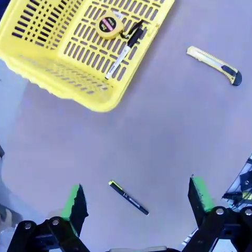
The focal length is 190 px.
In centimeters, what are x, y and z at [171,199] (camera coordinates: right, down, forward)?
(11.5, 18.6, 44.5)

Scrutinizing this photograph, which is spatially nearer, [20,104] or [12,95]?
[20,104]

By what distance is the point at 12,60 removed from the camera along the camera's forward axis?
25.7 centimetres

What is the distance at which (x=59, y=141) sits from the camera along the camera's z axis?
0.468 metres

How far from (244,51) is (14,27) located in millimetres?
501

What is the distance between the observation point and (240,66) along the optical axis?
1.237 feet

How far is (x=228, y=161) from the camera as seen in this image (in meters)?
0.411

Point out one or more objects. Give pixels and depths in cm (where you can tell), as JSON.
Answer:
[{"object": "tape measure", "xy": [109, 24], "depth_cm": 37.9}, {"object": "basket", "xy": [51, 69]}, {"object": "white marker", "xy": [124, 52], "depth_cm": 39.6}]

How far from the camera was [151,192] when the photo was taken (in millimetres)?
450

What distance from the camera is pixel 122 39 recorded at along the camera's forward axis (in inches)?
15.81

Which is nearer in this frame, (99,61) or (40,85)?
(40,85)

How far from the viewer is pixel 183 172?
1.416ft

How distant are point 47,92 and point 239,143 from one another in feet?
1.629

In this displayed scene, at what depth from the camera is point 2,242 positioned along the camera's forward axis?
1723 millimetres

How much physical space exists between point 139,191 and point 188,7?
0.468 metres

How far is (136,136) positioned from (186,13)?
318 millimetres

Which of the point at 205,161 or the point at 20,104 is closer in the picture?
the point at 205,161

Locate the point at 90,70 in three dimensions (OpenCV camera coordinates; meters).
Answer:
(-0.083, -0.130, 0.423)
